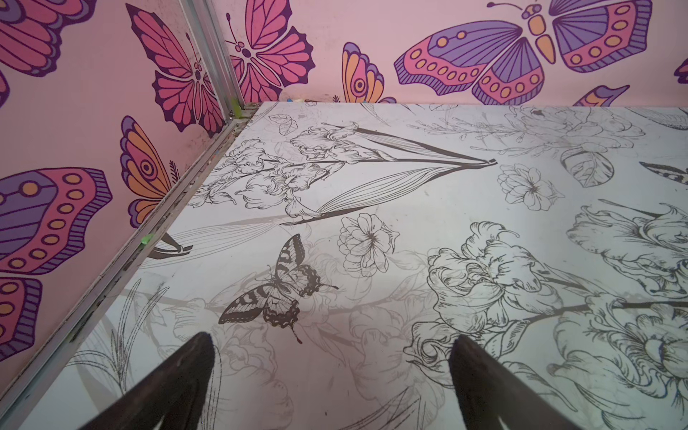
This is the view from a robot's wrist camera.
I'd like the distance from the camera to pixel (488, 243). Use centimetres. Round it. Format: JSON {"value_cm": 21}
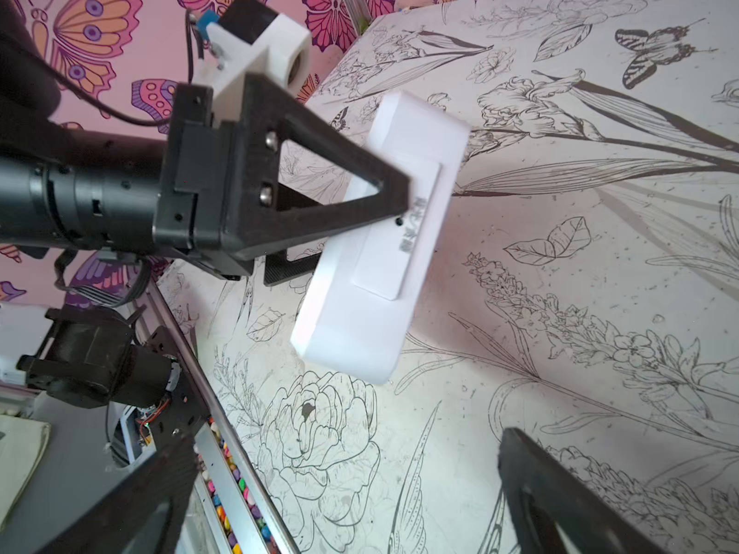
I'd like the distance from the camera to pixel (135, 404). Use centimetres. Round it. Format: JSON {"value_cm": 36}
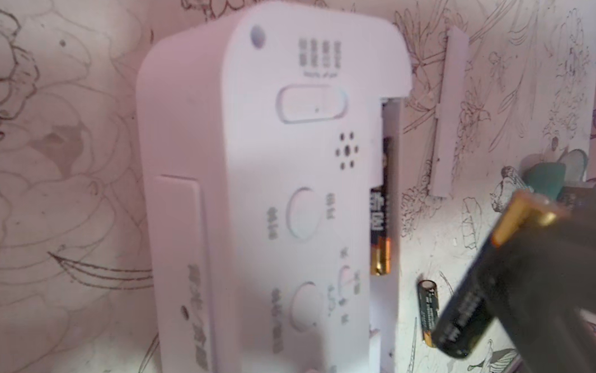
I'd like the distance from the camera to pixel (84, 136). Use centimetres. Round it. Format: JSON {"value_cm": 10}
